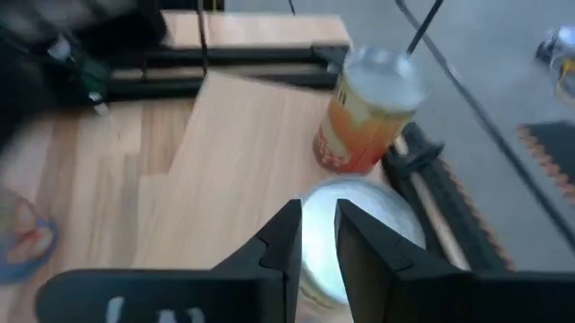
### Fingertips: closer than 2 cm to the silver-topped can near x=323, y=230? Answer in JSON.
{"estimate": false}

